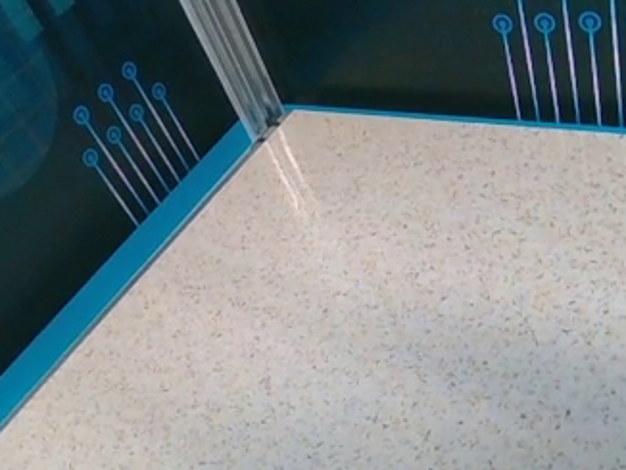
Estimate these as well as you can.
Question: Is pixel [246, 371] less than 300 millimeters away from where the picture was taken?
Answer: No.

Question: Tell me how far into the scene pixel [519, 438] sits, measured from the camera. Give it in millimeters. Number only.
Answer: 467

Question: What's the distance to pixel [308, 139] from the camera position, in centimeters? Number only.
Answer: 81.8

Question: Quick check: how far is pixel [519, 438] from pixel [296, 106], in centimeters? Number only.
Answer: 54.1

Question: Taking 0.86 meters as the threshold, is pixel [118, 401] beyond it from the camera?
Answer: No.

